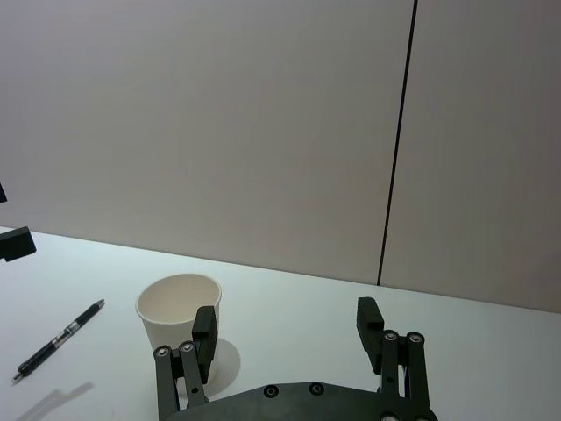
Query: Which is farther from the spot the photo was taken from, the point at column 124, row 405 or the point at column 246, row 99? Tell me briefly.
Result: The point at column 246, row 99.
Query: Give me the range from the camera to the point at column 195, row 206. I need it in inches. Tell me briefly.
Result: 23.9 in, roughly.
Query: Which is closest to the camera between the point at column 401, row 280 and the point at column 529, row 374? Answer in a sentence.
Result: It looks like the point at column 529, row 374 is nearer.
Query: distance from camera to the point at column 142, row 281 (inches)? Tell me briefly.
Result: About 23.0 in.
